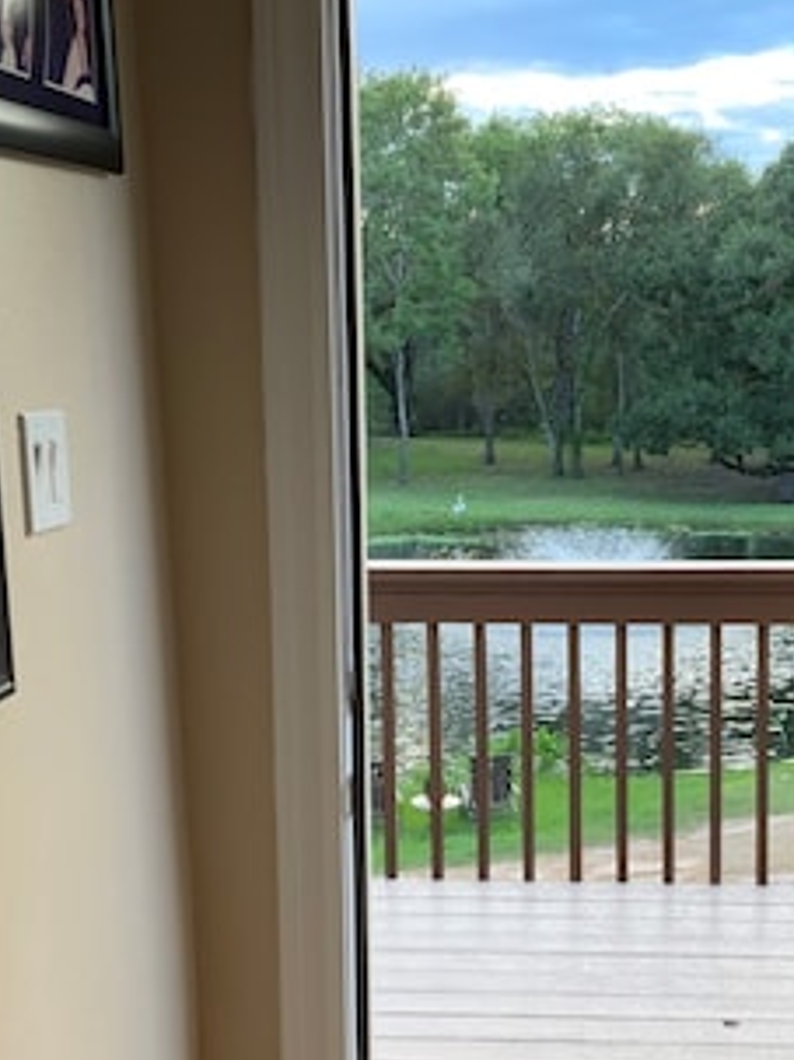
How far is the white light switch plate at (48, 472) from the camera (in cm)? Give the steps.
Edge pixels: (43, 410), (52, 532)
Real size ≈ 12.1 cm
Size in the image = sqrt((52 - 43)^2 + (532 - 410)^2) = 122 px
Focal length ≈ 1630 px
Depth = focal length * real size / size in the image = 1630 * 12.1 / 122 = 161.7 cm
